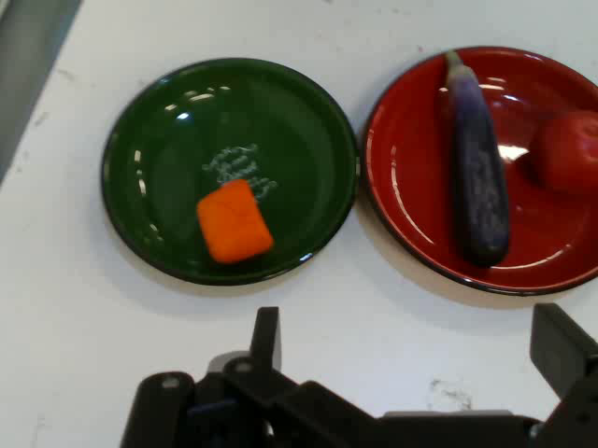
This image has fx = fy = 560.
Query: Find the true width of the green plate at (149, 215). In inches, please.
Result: 8.7 inches
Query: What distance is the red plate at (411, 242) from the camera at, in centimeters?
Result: 46.6 centimeters
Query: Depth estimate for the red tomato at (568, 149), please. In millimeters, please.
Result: 477 millimeters
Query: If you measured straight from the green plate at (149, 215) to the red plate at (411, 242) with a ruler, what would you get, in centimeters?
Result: 22.5 centimeters
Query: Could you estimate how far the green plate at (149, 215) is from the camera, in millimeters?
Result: 492 millimeters
